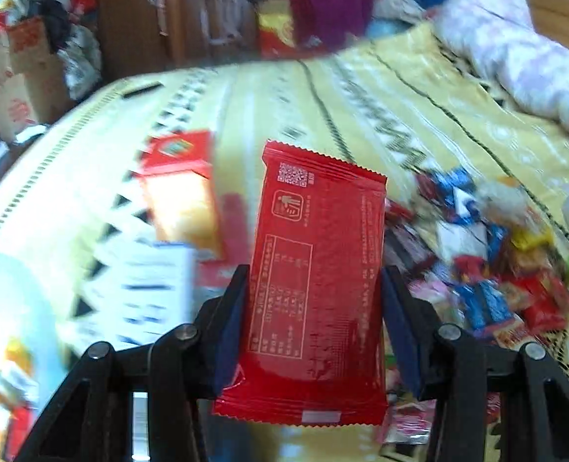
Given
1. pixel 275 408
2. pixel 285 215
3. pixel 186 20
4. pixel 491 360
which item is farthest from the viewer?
pixel 186 20

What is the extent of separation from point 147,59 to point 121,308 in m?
2.497

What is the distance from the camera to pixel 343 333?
0.342 ft

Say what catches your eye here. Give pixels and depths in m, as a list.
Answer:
- bed (367, 85): 0.867 m
- red snack packet (318, 282): 0.111 m

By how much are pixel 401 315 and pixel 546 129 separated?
2.700ft

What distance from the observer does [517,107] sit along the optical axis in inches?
25.74

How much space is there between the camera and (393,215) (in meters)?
0.389

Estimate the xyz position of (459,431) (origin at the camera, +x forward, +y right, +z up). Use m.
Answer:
(0.044, 0.034, -0.042)

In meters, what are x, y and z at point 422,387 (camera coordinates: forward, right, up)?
(0.063, 0.033, -0.041)

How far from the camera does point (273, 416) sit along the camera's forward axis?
0.088 metres

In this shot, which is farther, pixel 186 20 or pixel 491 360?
pixel 186 20

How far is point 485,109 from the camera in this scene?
671 mm

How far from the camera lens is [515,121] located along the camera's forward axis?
0.587 m

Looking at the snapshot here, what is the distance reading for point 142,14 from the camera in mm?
1721

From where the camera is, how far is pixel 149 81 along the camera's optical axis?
39.70 inches

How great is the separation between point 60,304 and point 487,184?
0.637 m

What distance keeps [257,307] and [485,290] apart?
301 millimetres

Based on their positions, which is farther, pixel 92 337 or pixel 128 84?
pixel 128 84
